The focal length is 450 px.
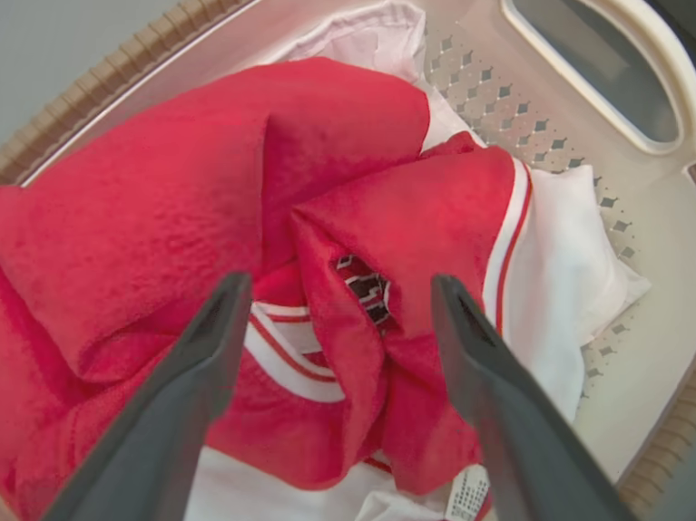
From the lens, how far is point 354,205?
0.18 m

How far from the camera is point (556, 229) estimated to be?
0.20 metres

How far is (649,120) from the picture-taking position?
0.36 metres

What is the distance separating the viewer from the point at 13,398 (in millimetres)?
143

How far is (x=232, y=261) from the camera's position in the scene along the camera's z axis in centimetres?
15.7

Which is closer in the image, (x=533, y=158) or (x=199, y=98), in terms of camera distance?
(x=199, y=98)

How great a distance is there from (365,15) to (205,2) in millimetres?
81

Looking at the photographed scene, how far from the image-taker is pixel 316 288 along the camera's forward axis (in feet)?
0.57

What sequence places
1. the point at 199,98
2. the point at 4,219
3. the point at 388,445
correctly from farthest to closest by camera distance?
the point at 388,445 → the point at 199,98 → the point at 4,219

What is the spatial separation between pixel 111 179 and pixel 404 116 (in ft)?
0.40

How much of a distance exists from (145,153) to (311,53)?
0.11 metres

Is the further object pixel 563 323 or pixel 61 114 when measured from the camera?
pixel 563 323

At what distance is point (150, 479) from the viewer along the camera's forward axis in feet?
0.20

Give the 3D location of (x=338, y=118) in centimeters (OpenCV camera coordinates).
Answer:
(-0.3, -5.4, 16.5)

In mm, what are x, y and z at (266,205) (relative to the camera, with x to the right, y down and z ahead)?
(-30, -21, 165)

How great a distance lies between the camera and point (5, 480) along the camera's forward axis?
0.14 m

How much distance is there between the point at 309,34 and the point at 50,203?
13.7 centimetres

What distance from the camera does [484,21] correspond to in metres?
0.20

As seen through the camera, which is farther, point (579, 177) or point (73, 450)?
point (579, 177)

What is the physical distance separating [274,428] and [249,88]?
0.430 ft

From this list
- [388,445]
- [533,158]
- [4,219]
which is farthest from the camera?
[533,158]

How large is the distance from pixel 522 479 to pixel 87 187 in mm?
137

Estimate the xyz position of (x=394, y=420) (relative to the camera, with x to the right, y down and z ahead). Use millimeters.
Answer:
(20, 67, 184)
